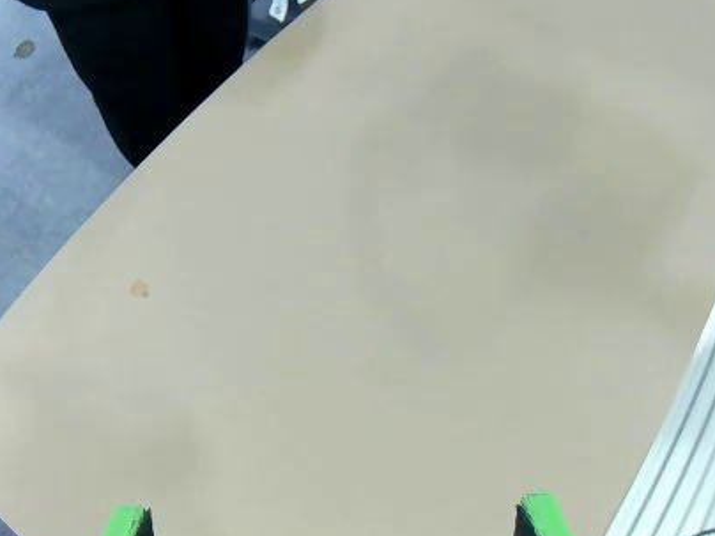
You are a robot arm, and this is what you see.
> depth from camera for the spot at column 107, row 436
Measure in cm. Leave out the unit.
54.4
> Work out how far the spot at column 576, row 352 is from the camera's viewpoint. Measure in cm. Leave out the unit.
60.6
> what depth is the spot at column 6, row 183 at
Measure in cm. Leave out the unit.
167.8
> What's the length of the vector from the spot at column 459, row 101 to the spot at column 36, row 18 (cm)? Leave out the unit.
189.7
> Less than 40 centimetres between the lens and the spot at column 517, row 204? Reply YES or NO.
NO
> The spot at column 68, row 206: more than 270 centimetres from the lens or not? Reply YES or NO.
NO
